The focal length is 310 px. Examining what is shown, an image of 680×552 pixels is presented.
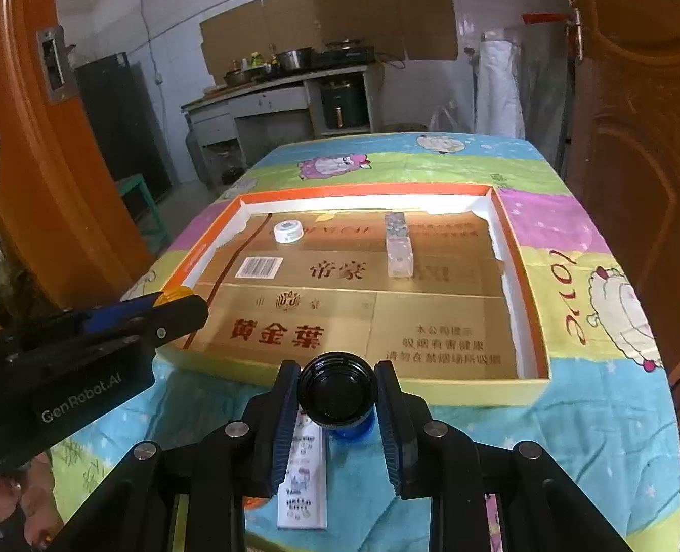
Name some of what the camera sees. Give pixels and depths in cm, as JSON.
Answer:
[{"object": "black cap", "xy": [338, 390], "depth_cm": 11.3}]

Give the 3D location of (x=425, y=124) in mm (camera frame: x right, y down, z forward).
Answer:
(561, -1006, 1844)

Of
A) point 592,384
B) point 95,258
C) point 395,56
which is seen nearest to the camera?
point 592,384

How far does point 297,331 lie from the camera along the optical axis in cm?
23.0

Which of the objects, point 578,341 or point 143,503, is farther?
point 578,341

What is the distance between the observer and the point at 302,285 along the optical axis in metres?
0.26

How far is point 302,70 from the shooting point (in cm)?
144.5

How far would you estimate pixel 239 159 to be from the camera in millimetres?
1959

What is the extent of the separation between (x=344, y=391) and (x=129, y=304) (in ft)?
0.44

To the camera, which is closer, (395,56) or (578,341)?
(578,341)

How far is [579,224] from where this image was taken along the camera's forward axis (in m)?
0.28

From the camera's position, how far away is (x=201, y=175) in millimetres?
2226

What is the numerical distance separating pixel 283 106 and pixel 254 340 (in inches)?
65.60

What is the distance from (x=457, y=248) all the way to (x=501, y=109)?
1230mm

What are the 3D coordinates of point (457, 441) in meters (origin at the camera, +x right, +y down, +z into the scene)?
(0.029, 0.040, 0.064)

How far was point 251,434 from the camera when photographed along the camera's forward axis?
0.228 ft

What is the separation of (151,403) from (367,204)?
0.954ft

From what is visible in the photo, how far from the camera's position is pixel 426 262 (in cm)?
26.0
